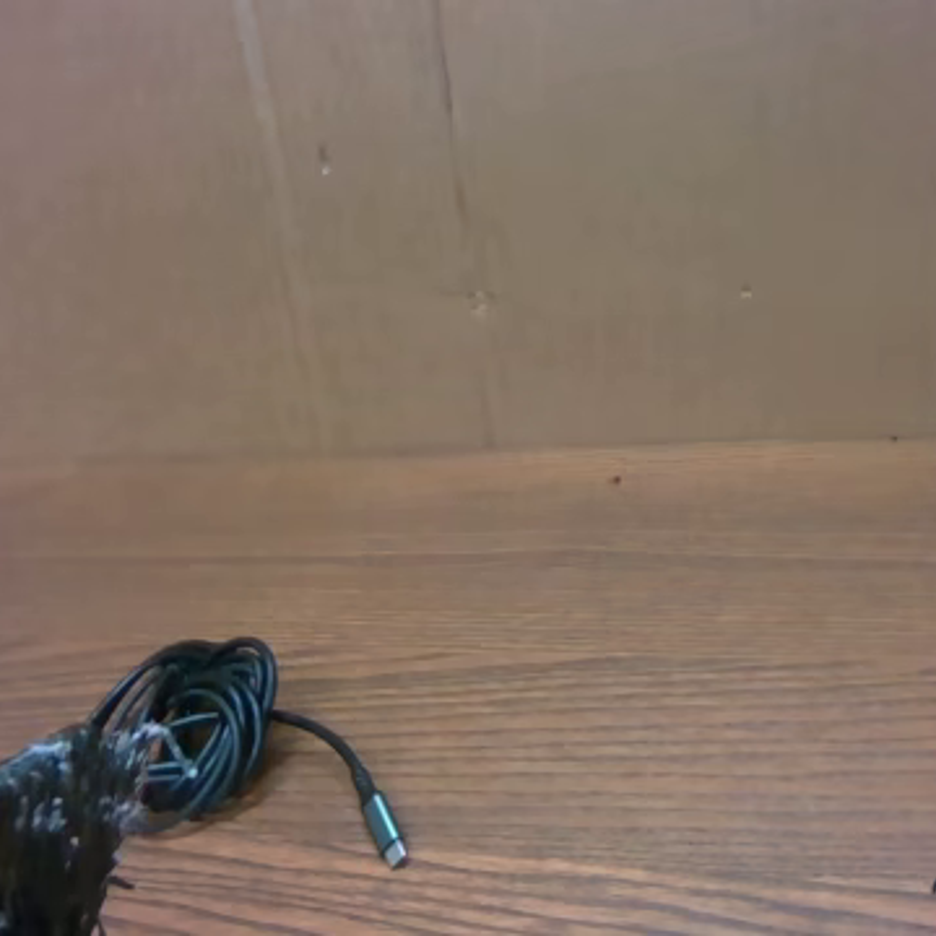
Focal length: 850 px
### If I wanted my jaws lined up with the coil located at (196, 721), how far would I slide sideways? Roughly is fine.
left 15 cm

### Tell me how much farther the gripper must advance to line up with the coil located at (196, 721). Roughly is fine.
roughly 20 cm

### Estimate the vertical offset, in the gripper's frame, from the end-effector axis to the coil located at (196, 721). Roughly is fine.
down 17 cm

